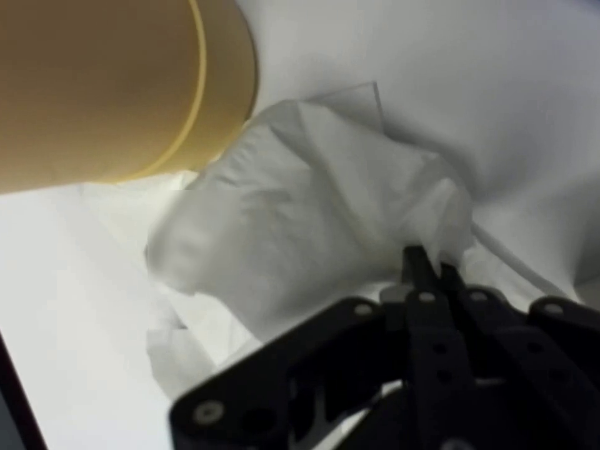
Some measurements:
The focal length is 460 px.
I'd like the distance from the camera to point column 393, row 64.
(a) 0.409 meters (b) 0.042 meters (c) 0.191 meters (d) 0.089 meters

c

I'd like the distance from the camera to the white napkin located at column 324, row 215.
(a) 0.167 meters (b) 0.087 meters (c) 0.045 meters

a

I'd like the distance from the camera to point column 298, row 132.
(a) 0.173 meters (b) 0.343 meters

a

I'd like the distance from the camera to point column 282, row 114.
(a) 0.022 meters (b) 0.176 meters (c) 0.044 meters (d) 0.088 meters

b

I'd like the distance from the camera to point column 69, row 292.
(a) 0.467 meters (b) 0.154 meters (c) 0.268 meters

c

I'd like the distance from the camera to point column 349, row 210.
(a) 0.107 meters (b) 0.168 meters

b

